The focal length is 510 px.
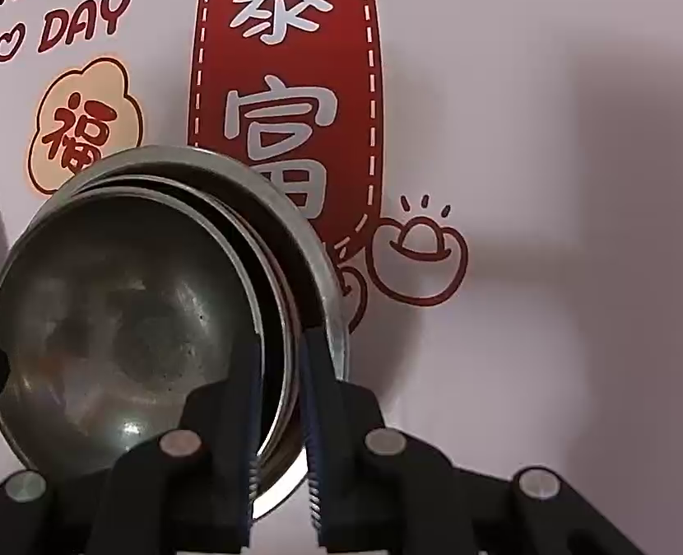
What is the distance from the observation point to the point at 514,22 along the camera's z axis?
214mm

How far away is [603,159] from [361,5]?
0.460 feet

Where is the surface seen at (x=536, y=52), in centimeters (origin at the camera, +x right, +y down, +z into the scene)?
(9.7, -10.4, 21.2)

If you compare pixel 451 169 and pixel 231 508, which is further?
pixel 451 169

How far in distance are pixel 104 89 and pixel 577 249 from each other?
0.844ft

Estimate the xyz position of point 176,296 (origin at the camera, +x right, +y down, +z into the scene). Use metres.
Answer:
(-0.051, 0.007, 0.151)

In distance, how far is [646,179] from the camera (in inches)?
7.90

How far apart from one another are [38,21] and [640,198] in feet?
1.22

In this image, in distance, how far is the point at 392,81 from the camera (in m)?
0.22

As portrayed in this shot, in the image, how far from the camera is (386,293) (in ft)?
0.70

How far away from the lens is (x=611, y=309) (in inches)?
7.87

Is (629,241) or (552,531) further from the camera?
(629,241)

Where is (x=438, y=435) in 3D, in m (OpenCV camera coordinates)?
(0.042, 0.068, 0.206)

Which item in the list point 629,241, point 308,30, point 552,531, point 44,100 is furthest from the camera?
point 44,100

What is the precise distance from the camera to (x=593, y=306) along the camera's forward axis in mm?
201

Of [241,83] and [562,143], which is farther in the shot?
[241,83]

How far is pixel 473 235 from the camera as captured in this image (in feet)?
0.69

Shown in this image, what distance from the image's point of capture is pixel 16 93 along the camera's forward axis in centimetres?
25.5

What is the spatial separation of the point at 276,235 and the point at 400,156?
0.270 feet

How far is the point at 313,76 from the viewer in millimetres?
227

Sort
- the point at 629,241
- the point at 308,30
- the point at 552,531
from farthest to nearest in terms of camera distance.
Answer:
the point at 308,30
the point at 629,241
the point at 552,531

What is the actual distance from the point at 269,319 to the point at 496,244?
0.365 feet

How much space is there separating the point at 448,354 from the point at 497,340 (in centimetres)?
2.2
